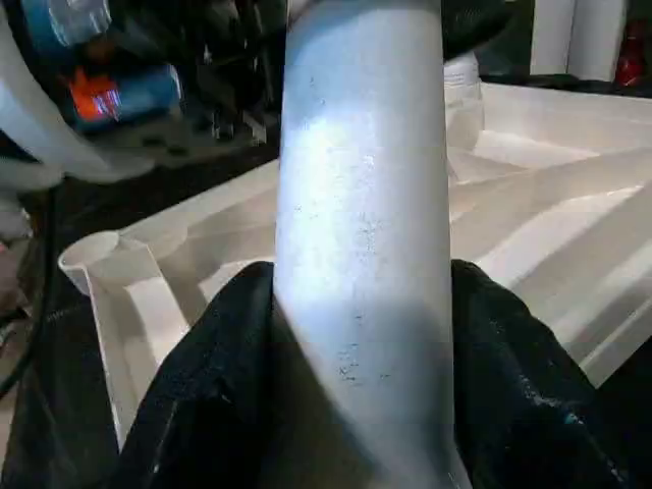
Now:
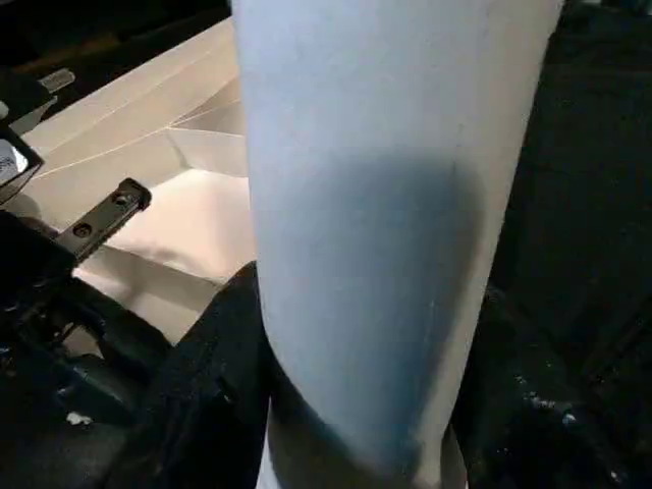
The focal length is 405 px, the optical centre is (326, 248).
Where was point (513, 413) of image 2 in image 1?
on the gripper
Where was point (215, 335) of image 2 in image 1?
on the gripper
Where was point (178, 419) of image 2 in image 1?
on the gripper
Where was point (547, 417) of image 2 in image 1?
on the gripper
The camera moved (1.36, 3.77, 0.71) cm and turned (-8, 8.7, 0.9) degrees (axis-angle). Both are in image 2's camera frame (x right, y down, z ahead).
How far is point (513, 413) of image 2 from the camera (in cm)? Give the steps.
In image 1: it moves with the camera, so can't triangulate
Depth ≈ 6.4 cm
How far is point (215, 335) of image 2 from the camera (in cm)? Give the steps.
In image 1: it moves with the camera, so can't triangulate
Depth ≈ 7.1 cm
